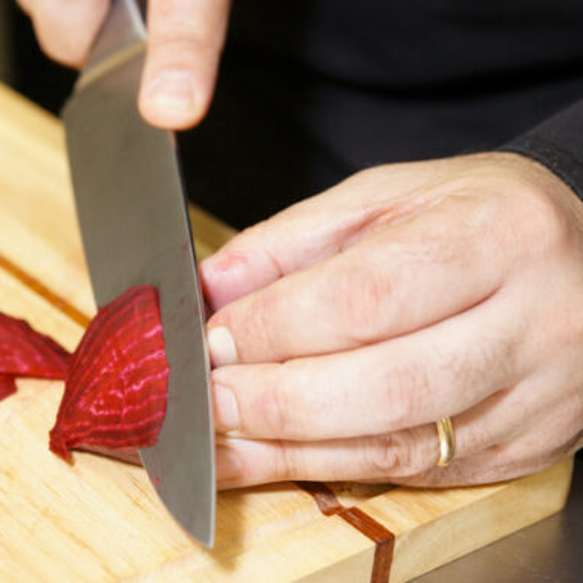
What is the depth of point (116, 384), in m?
0.740
